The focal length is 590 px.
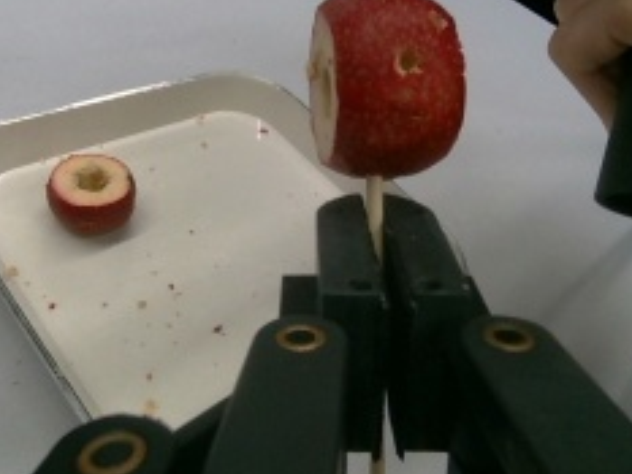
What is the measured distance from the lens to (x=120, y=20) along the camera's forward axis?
1.022ft

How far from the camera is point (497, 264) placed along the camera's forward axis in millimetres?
263

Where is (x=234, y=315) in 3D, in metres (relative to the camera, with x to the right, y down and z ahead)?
(-0.028, 0.027, 0.201)

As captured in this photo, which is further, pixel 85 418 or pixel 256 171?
pixel 256 171

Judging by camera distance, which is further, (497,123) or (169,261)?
(497,123)

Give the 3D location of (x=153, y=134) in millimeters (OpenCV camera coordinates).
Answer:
(-70, -45, 252)

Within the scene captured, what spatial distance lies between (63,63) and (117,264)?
0.415ft

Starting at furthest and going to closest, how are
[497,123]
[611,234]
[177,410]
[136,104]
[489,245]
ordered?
1. [497,123]
2. [611,234]
3. [489,245]
4. [136,104]
5. [177,410]

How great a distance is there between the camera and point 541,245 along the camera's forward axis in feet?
0.921

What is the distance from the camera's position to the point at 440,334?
0.248 feet

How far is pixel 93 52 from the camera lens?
284 millimetres

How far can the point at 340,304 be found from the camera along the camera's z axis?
77 mm

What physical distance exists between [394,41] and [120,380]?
14.0cm

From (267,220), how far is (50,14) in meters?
0.171

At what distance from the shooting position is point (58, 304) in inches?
7.29

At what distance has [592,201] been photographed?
31.9cm

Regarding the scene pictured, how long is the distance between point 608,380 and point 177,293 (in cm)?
16.9

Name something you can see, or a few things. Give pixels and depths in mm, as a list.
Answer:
- small metal tray (4, 142): 211 mm
